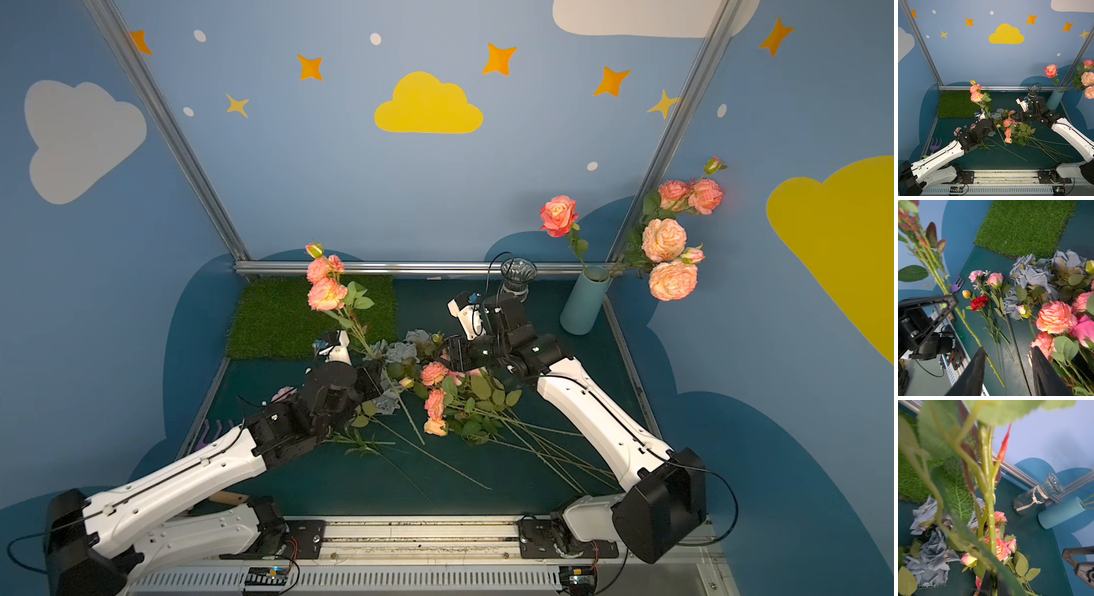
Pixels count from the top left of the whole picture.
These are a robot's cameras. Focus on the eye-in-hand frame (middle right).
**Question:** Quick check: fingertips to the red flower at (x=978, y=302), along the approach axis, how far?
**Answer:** about 31.0 cm

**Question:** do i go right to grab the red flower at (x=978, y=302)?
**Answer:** no

